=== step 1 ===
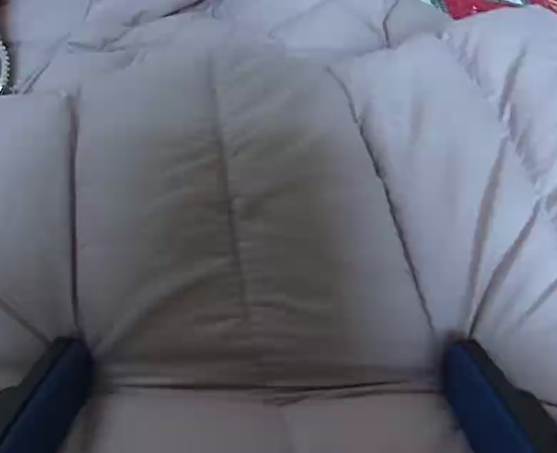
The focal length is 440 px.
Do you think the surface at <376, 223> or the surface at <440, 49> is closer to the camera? The nearer one is the surface at <376, 223>.
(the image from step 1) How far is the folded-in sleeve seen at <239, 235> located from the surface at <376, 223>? I get 3.4 cm.
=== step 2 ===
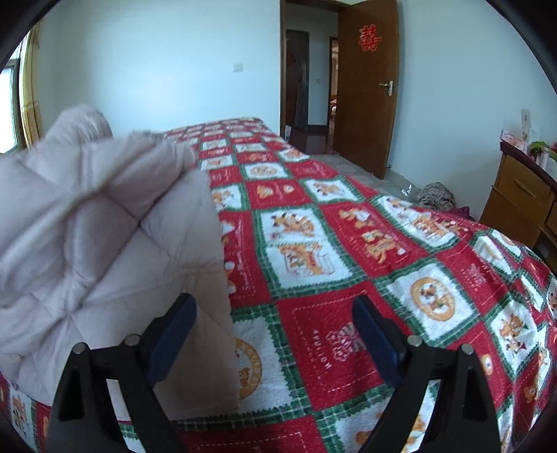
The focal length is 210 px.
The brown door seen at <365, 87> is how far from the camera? 161.4 cm, roughly.
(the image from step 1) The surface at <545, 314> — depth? Close to 8.8 cm.
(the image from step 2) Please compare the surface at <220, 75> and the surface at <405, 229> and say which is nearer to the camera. Looks like the surface at <405, 229>.
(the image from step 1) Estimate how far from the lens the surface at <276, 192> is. The surface at <276, 192> sits about 10.4 cm away.
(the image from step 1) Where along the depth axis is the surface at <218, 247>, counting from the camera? About 9.8 cm from the camera.
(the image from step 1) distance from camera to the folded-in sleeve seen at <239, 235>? 10.0 cm.
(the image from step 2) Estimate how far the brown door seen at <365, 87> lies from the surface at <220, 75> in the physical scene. Approximately 146.0 cm.
